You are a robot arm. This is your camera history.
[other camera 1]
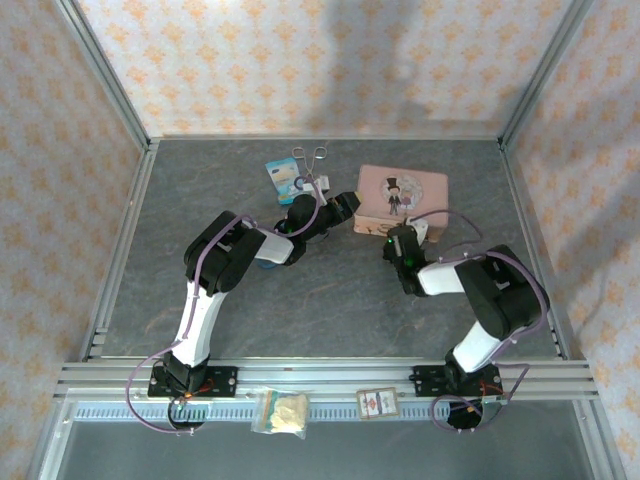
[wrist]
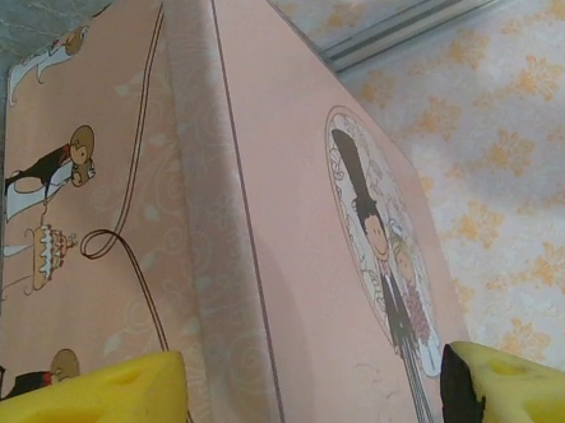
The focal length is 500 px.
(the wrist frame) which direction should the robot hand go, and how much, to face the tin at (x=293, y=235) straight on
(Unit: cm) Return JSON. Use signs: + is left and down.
{"left_cm": 0.6, "down_cm": -0.8}
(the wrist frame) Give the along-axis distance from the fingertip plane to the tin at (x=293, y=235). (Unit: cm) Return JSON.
{"result_cm": 3.5}
